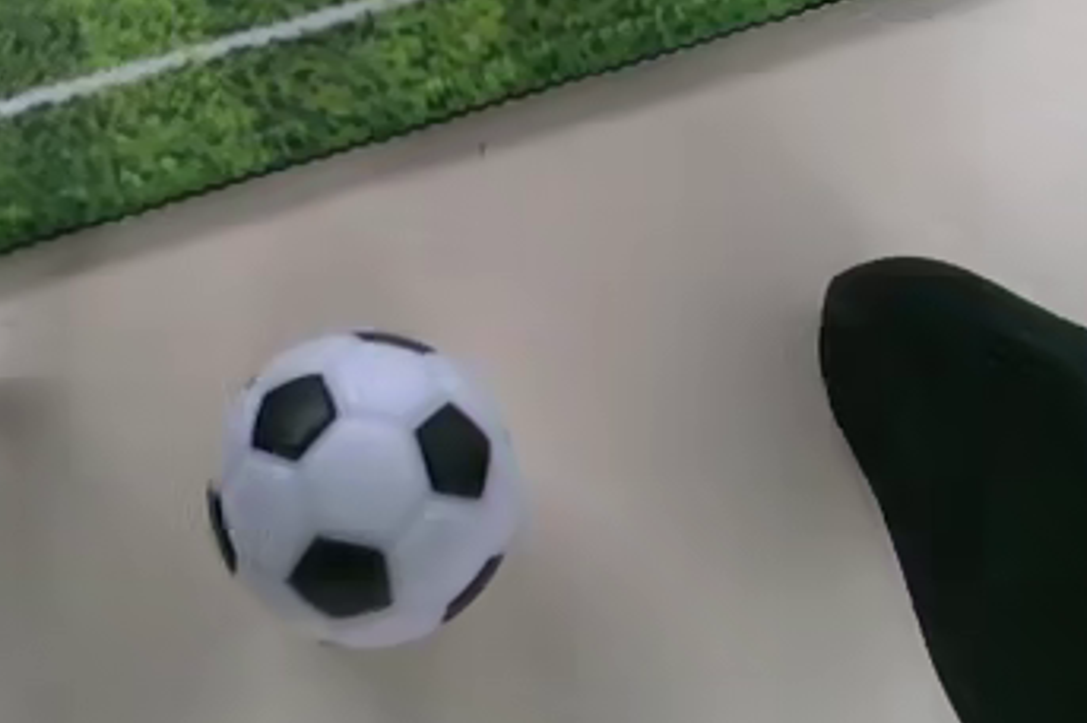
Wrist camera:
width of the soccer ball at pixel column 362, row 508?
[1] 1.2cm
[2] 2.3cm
2
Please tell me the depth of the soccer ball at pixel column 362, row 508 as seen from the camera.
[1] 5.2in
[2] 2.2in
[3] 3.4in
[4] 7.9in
3
